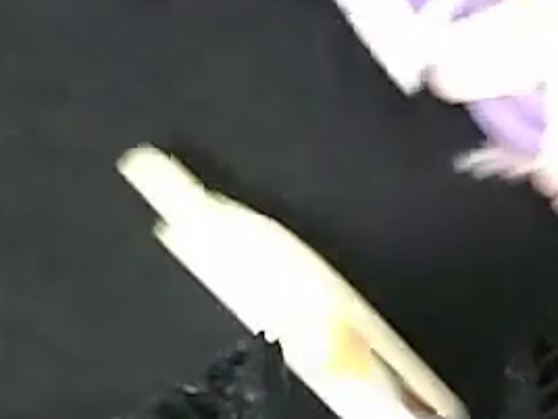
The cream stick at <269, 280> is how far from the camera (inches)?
The cream stick at <269, 280> sits about 5.2 in away.

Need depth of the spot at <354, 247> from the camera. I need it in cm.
Roughly 13.2 cm from the viewpoint.

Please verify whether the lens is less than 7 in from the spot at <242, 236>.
Yes

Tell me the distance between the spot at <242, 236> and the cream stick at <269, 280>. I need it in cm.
Looks like 0.7 cm.

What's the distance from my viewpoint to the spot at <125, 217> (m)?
The camera is 0.135 m from the spot at <125, 217>.

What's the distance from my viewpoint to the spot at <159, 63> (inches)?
Looks like 4.9 in.

